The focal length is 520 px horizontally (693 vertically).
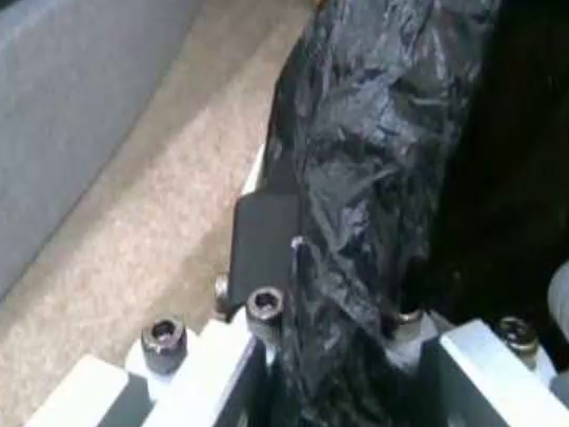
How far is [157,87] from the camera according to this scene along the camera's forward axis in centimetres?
69.0

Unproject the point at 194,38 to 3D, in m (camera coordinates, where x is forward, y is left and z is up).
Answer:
(0.772, 0.139, 0.200)

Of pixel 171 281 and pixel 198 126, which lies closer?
pixel 171 281

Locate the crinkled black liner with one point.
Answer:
(382, 107)

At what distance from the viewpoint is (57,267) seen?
20.13 inches

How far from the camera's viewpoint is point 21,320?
47.6 cm

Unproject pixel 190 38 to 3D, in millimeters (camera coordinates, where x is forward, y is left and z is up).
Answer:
(772, 143, 201)

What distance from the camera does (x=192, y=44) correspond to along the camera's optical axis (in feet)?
2.491

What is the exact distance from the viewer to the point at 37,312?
0.481 m

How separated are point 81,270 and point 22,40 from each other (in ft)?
0.573

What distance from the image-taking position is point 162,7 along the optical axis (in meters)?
0.674

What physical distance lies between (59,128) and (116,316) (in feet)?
0.514

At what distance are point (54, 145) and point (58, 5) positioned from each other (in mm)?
105

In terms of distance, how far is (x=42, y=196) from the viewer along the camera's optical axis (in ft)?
1.663

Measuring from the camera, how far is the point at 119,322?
474mm

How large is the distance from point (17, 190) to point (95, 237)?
8.8 cm
